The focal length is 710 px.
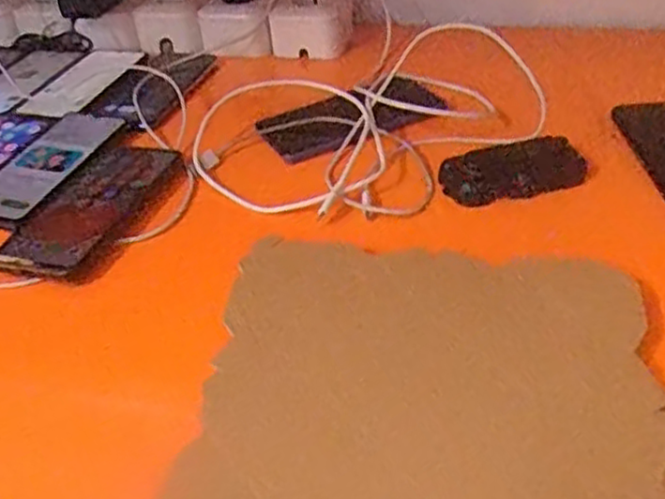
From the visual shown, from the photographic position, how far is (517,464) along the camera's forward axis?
16.65 inches

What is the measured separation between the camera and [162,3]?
82.2 cm

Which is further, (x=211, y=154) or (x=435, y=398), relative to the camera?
(x=211, y=154)

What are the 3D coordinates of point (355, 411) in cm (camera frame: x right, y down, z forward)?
(1.4, 10.0, 44.5)

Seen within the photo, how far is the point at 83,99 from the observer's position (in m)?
0.74

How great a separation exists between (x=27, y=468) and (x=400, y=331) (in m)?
0.48

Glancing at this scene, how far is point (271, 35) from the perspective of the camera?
0.79 meters

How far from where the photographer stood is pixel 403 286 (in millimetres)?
471

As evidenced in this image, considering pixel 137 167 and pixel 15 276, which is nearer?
pixel 15 276

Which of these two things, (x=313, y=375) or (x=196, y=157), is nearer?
(x=313, y=375)

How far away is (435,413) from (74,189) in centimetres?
34.1

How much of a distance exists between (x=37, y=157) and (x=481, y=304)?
1.346 ft

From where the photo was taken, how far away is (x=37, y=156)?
0.62 meters

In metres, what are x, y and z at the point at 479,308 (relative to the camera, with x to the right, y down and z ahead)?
(0.093, 0.037, 0.458)

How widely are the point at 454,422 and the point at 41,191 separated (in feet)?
1.25

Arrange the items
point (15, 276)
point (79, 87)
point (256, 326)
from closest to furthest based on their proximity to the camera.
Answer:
point (256, 326) → point (15, 276) → point (79, 87)

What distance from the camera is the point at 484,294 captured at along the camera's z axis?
1.509ft

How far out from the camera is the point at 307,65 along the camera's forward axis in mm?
787

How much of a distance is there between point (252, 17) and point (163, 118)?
18.5 cm

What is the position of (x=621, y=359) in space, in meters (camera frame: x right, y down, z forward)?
(0.164, 0.062, 0.417)

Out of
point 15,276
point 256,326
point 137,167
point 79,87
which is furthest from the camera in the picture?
point 79,87

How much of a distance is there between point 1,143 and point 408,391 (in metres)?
0.45

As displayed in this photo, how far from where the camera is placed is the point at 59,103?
72.7 centimetres
